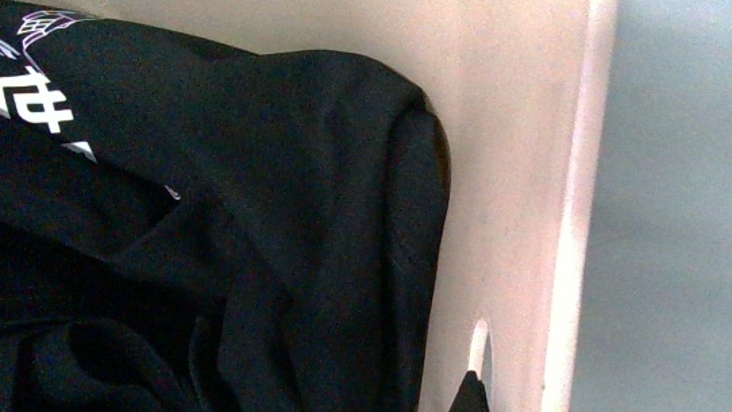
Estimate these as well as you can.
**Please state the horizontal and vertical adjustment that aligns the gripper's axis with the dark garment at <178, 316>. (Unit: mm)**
It's 125 millimetres to the left and 73 millimetres down in the gripper's frame.

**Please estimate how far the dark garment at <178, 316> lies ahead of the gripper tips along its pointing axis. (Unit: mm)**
Around 124 millimetres forward.

